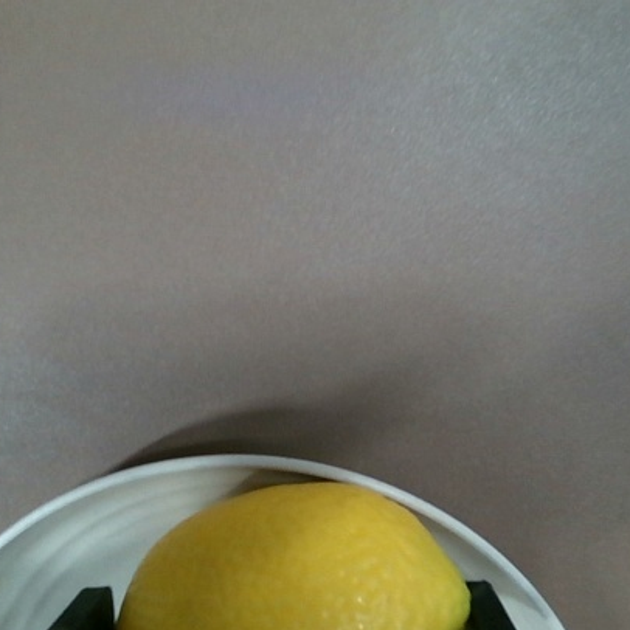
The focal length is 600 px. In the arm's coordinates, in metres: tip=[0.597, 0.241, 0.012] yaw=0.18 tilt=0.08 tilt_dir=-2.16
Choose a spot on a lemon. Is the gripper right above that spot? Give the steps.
Lemon: pixel (295, 616)
Going straight down, the gripper lands at: (288, 593)
Error right in the image ≈ 0.007 m
Error up in the image ≈ 0.021 m, ignoring height (the point only appears below the landing spot because of the viewpoint)
Image right, in the arm's axes = (cos(yaw), sin(yaw)) = (cos(0.18), sin(0.18)) = (0.984, 0.179)
Image up, in the arm's axes = (-sin(yaw), cos(yaw)) = (-0.179, 0.984)
Move = error right * image right + error up * image up = 0.007 * (0.984, 0.179) + 0.021 * (-0.179, 0.984) = (0.003, 0.022) m
Target = tip + move = (0.597, 0.241) + (0.003, 0.022) = (0.600, 0.263) m
Distance to move = sqrt(0.003^2 + 0.022^2) = 0.022 m
Lined up (within 0.02 m)? 0.022 >= 0.02, so no
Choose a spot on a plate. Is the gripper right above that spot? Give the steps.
Plate: pixel (87, 539)
Going straight down, the gripper lands at: (288, 593)
Error right in the image ≈ -0.054 m
Error up in the image ≈ 0.017 m
Image right, in the arm's axes = (cos(yaw), sin(yaw)) = (cos(0.18), sin(0.18)) = (0.984, 0.179)
Image up, in the arm's axes = (-sin(yaw), cos(yaw)) = (-0.179, 0.984)
Move = error right * image right + error up * image up = -0.054 * (0.984, 0.179) + 0.017 * (-0.179, 0.984) = (-0.056, 0.007) m
Target = tip + move = (0.597, 0.241) + (-0.056, 0.007) = (0.541, 0.248) m
Distance to move = sqrt((-0.056)^2 + 0.007^2) = 0.056 m
Lined up (within 0.02 m)? 0.056 >= 0.02, so no
